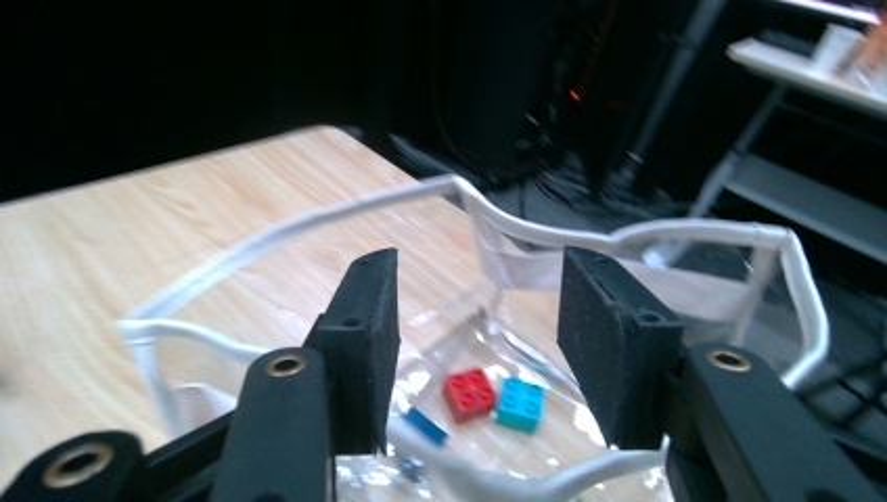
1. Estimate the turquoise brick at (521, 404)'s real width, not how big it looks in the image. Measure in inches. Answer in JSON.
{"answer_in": 1.3}
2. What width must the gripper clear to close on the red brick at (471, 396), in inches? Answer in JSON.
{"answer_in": 1.4}
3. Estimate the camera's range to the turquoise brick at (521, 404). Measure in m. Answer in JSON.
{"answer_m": 0.334}
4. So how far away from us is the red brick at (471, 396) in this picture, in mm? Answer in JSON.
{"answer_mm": 333}
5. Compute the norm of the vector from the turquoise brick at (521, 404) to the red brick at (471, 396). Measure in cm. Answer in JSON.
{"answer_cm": 3.8}
